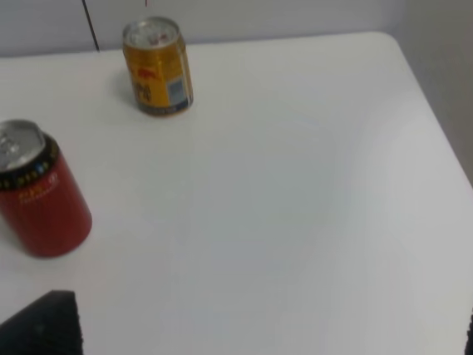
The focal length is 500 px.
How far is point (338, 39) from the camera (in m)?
0.671
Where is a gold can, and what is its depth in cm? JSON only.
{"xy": [159, 67], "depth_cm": 51.7}
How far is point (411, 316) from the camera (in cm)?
40.9
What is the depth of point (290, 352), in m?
0.388
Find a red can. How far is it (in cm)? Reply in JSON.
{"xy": [37, 200], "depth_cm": 39.1}
